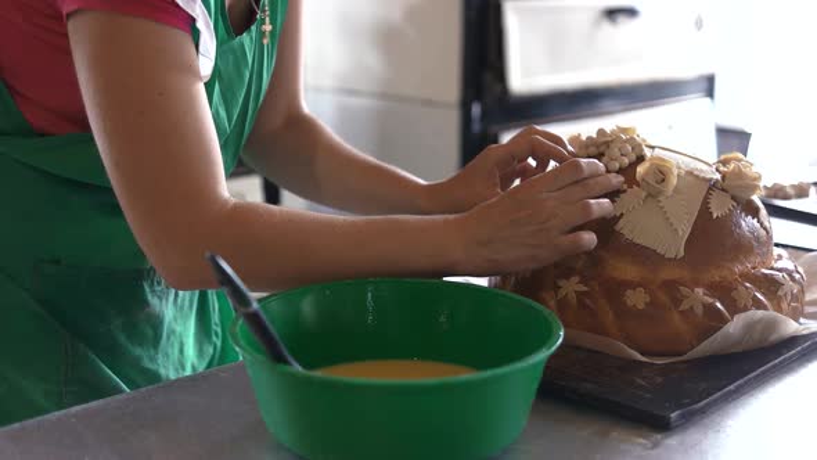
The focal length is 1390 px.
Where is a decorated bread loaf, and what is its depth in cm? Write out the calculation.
Position in the image: (669, 252)
Edges: (492, 283), (769, 233)
Apparent size = sqrt((769 - 492)^2 + (283 - 233)^2) = 281 px
Real size: about 24.9 cm
Distance from the camera = focal length * real size / apparent size = 1390 * 24.9 / 281 = 123.2 cm
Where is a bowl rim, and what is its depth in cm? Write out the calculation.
Position in the image: (409, 383)
Edges: (231, 338), (564, 335)
Apparent size = sqrt((564 - 231)^2 + (338 - 335)^2) = 333 px
Real size: about 25.1 cm
Distance from the camera = focal length * real size / apparent size = 1390 * 25.1 / 333 = 104.8 cm
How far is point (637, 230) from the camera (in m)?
1.231
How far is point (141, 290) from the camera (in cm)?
139.1
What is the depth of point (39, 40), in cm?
125.8
